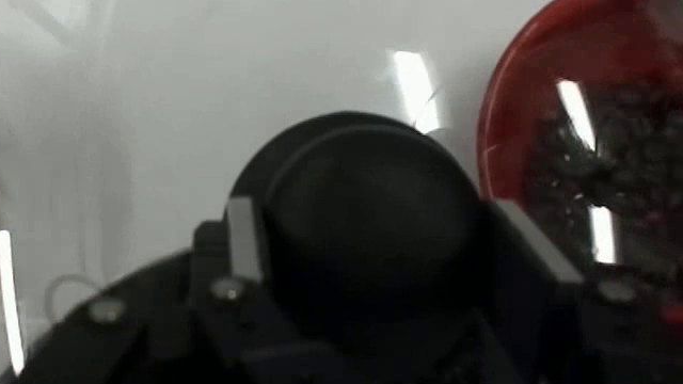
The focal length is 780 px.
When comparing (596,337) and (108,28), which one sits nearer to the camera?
(596,337)

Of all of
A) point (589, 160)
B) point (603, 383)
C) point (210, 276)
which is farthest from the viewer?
point (589, 160)

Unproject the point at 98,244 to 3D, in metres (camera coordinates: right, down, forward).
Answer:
(-0.068, 0.015, 0.213)

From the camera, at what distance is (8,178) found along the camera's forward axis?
8.27 inches

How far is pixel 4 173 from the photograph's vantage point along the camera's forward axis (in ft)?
0.688

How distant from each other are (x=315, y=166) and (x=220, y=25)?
80mm

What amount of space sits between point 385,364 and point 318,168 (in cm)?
4.2

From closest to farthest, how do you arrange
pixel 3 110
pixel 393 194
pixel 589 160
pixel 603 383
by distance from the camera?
pixel 603 383, pixel 393 194, pixel 3 110, pixel 589 160

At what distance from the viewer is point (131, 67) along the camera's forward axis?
8.72 inches

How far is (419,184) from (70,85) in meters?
0.109

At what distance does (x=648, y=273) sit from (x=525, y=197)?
1.46 inches

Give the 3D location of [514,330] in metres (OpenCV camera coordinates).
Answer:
(0.032, 0.026, 0.158)

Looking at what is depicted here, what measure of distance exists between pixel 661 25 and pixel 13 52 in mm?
186

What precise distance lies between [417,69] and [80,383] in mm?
159

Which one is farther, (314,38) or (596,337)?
(314,38)

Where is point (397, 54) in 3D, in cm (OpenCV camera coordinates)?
(1.6, -4.1, 23.4)

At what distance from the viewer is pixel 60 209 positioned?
213mm

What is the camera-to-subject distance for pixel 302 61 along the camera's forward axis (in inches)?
9.06

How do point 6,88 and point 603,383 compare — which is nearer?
point 603,383

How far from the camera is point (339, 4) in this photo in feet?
0.767

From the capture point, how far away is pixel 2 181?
8.25 inches

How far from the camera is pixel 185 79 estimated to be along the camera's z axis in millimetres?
225

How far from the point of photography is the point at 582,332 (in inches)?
4.95
